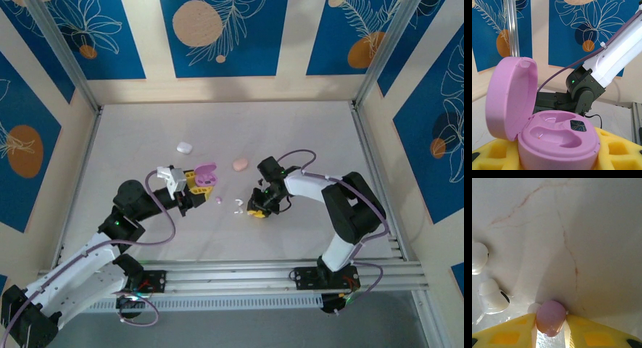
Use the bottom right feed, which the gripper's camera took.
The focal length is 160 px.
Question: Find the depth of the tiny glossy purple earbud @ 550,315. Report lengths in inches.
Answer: about 3.1 in

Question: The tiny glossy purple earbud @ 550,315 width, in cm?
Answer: about 1.4 cm

